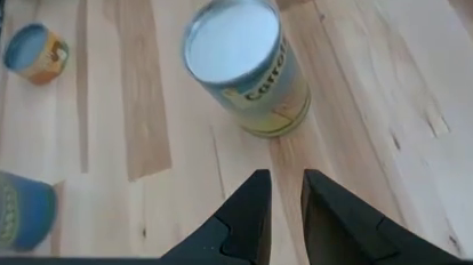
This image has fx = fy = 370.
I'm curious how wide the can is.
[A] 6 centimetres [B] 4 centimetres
[A]
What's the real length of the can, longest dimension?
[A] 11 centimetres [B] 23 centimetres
[A]
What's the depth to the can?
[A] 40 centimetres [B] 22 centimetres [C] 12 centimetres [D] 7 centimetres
[B]
